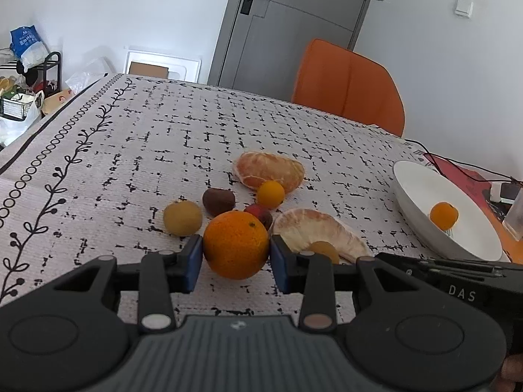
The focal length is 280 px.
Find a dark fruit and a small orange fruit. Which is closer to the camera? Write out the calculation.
Dark fruit: pixel (218, 201), depth ~ 21.3 cm
Small orange fruit: pixel (235, 238), depth ~ 13.7 cm
Comparison: 13.7 < 21.3
Closer to the camera: small orange fruit
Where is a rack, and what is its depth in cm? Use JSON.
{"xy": [52, 61], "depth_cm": 132.1}
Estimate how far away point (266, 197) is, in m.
0.24
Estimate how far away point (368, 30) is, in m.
1.46
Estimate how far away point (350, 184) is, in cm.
32.5
